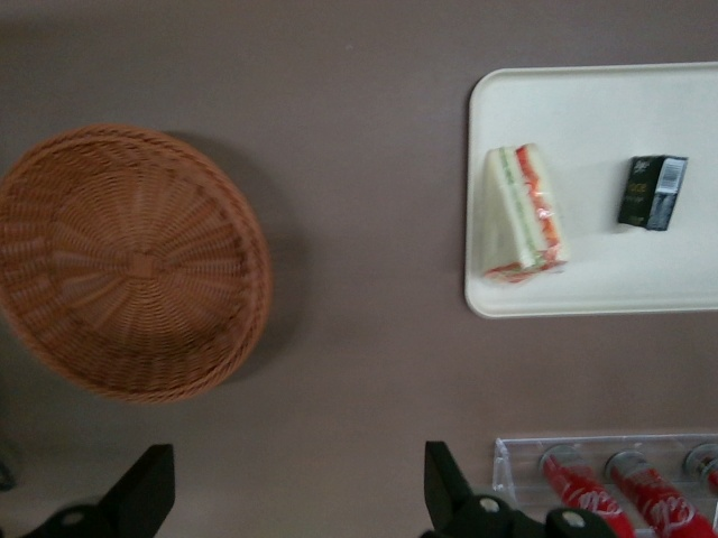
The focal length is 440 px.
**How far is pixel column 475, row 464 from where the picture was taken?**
Roughly 22.0 inches.

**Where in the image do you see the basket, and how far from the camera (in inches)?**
column 129, row 261, 19.3 inches

